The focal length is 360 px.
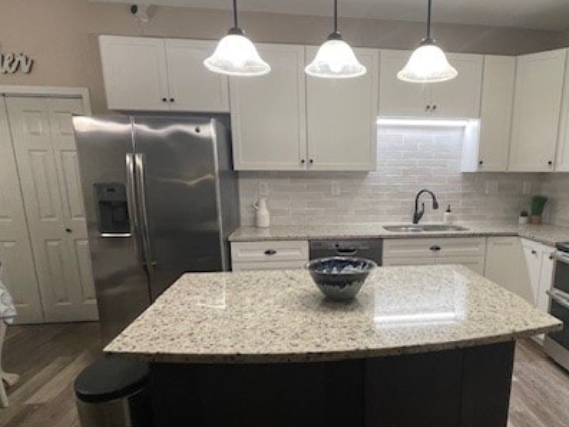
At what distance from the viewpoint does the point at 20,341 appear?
3.48 meters

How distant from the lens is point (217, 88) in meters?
3.15

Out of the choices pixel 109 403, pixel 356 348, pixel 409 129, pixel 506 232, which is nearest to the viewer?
pixel 356 348

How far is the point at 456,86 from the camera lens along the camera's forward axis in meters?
2.99

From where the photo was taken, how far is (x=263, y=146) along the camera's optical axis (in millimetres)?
3172

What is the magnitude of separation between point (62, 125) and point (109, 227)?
1282mm

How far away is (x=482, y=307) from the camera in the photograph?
4.05ft

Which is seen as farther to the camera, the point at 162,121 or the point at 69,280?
the point at 69,280

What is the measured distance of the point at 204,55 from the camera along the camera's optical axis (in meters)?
3.14

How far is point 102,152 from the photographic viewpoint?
2885 millimetres

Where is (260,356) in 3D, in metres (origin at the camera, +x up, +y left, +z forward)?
(-0.41, 0.06, 1.03)

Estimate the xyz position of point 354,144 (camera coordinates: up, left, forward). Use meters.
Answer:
(0.59, -0.64, 3.11)

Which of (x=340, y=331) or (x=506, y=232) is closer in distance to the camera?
(x=340, y=331)

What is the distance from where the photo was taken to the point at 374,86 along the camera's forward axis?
3051 mm

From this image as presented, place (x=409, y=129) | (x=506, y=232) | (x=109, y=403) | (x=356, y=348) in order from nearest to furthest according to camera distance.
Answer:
(x=356, y=348) → (x=109, y=403) → (x=506, y=232) → (x=409, y=129)

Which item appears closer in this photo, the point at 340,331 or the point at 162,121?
the point at 340,331

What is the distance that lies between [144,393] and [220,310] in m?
0.46

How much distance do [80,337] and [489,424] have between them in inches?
133

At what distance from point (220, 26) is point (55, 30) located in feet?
4.29

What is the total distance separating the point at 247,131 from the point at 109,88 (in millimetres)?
1068

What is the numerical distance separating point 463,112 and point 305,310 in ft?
8.43

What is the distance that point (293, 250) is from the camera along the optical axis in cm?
294

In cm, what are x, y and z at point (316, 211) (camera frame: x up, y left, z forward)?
(1, -34, 345)
